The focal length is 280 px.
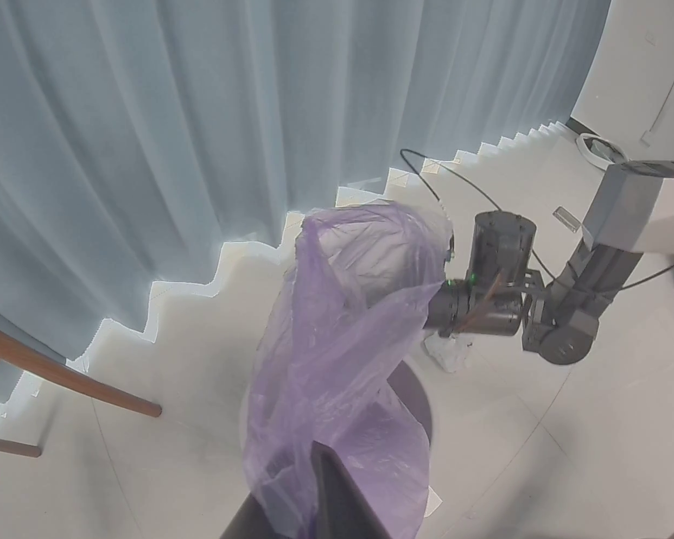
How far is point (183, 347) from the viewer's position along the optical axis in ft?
1.811

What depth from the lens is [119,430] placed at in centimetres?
41.5

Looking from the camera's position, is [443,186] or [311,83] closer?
[311,83]

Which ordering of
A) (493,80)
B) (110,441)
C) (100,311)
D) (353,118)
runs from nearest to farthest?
1. (110,441)
2. (100,311)
3. (353,118)
4. (493,80)

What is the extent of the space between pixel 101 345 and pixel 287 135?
66.8 cm

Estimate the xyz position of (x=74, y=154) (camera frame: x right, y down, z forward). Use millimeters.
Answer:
(-407, -201, 320)

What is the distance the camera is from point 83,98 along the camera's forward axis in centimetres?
26.3

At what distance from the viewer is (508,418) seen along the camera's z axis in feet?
1.660

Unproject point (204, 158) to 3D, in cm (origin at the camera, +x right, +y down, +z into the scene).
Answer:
(-25.5, -22.8, 50.8)

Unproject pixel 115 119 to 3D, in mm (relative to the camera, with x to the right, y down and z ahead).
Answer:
(-305, -226, 305)

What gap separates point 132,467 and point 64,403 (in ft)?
0.829

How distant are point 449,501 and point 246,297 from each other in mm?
612

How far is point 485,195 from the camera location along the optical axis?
3.241 feet

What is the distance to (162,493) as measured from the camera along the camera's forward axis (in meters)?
0.360

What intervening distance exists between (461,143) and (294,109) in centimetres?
79.7

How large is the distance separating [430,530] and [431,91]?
1.043 meters

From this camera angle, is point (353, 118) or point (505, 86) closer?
point (353, 118)

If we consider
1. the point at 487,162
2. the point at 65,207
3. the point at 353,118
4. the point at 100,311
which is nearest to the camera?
the point at 65,207

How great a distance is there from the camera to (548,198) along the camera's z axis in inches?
41.73

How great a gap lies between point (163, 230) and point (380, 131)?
22.81 inches

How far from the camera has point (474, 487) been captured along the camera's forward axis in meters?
0.418

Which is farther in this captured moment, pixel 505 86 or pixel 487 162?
pixel 487 162

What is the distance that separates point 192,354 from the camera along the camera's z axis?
544mm
